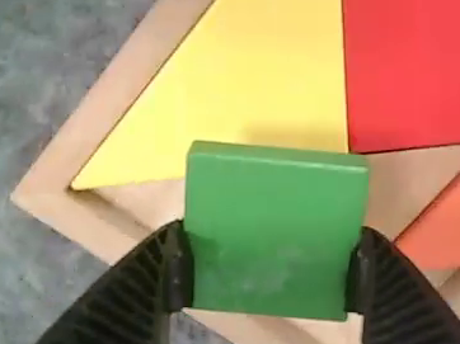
Using top-left origin pixel coordinates, which of the yellow triangle seen at (252,67) or the green square has the minimum vertical coordinate?
A: the green square
B: the yellow triangle
B: the yellow triangle
Imagine a barrier running down the left edge of the frame. Which would be nearer to it sideways, the green square or the red triangle seen at (430,41)?
A: the red triangle
B: the green square
B: the green square
If I exchange the positions of the red triangle seen at (430,41) and the green square, which way does the red triangle seen at (430,41) travel in this photo, left or right?
A: right
B: left
B: left
If this photo were printed as a transparency, would the square wooden tray seen at (148,38) appear on the right or left when viewed face-down?
A: right
B: left
A: right
Scanning this photo from bottom to top, which do you reach first, the green square or the red triangle seen at (430,41)?
A: the red triangle
B: the green square
B: the green square
